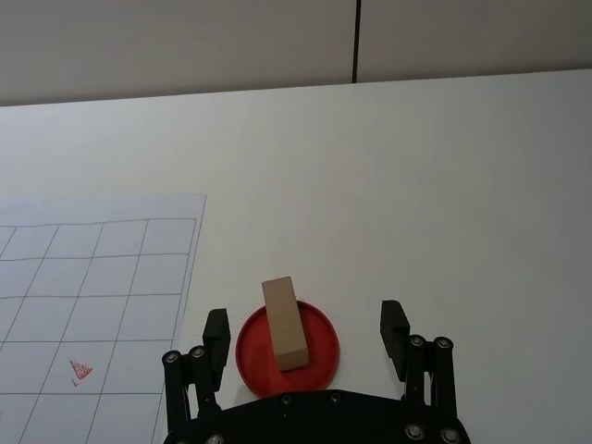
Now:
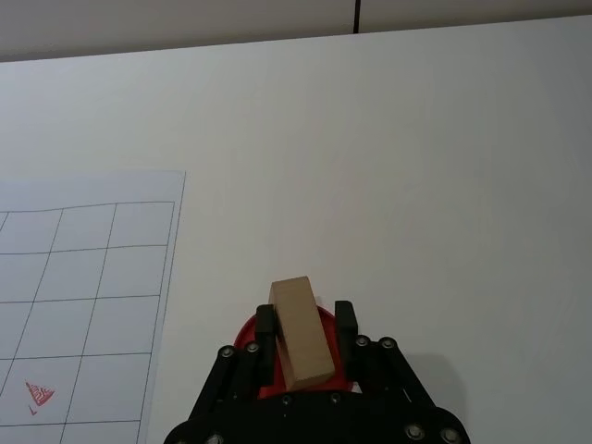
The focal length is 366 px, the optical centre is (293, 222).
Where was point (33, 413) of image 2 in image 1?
[75, 384]
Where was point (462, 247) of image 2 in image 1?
[436, 260]
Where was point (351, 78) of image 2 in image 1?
[347, 119]
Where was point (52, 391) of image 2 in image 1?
[90, 368]
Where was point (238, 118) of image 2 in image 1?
[251, 151]
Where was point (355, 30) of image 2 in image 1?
[354, 80]
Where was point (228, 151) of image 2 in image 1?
[242, 178]
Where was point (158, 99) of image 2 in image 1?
[185, 134]
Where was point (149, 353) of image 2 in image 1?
[171, 341]
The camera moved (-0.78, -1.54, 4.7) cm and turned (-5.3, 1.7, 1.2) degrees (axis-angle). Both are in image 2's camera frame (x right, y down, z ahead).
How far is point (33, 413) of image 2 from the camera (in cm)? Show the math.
Match in image 1: (75, 384)
Lens distortion: small
Without the rotation = (75, 384) rotated by (5.3, -1.7, -1.2) degrees = (71, 352)
Parallax in y = 352 - 413 = -61 px
Pixels from centre = 352 - 222 = 130 px
Depth = (focal length × move down - pixels from centre × move ahead) / parallax = (366 × (-1.54) - 130 × 4.7) / (-61) = (-563.64 - 611) / (-61) = -1174.64 / (-61) = 19.3 cm
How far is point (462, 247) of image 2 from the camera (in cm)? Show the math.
Match in image 1: (436, 260)
Lens distortion: small
Without the rotation = (436, 260) rotated by (5.3, -1.7, -1.2) degrees = (423, 223)
Parallax in x = 423 - 462 = -39 px
Pixels from centre = 423 - 293 = 130 px
Depth = (focal length × move right - pixels from centre × move ahead) / parallax = (366 × (-0.78) - 130 × 4.7) / (-39) = (-285.48 - 611) / (-39) = -896.48 / (-39) = 23.0 cm
